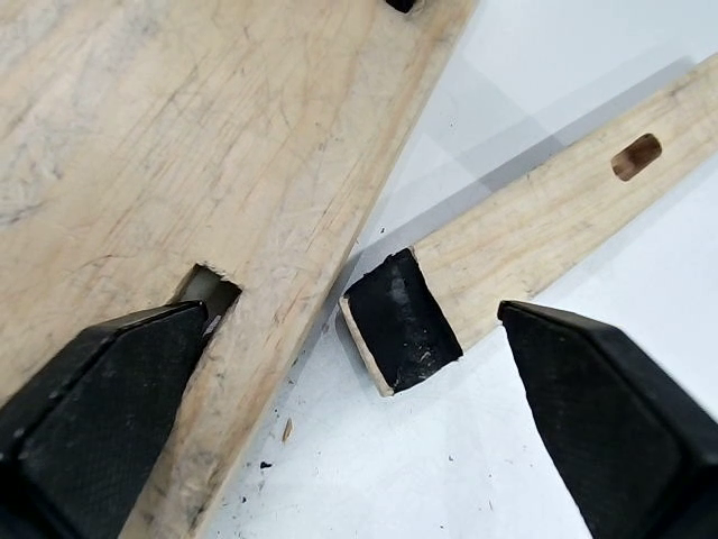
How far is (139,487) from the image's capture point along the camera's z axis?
0.071 m

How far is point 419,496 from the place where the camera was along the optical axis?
112 millimetres

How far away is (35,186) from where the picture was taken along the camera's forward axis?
0.290 feet

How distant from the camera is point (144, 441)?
0.239 feet

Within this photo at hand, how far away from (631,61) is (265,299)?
19.7 centimetres

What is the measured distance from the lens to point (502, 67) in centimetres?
14.0

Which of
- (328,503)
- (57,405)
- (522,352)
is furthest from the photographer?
(328,503)

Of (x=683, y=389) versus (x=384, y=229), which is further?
(x=384, y=229)

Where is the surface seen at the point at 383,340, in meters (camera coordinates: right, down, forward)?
(0.008, 0.015, 0.102)

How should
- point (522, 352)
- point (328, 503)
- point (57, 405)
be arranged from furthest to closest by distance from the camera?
point (328, 503) > point (522, 352) > point (57, 405)

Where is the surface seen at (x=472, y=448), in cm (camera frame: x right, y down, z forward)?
(4.0, 5.5, 11.8)

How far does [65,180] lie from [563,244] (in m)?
0.146

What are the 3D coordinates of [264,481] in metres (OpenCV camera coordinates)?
(-0.028, 0.058, 0.105)

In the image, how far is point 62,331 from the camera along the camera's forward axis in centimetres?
8.5

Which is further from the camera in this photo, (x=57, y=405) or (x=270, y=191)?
(x=270, y=191)

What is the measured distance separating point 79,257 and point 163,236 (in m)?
0.021

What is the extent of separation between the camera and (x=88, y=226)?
90 millimetres

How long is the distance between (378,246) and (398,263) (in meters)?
0.021

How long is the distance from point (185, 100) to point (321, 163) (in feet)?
0.139

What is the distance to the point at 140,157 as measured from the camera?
3.72 inches

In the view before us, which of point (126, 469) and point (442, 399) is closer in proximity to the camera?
point (126, 469)

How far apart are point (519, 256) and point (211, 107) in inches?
4.05

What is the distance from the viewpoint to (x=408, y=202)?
126mm
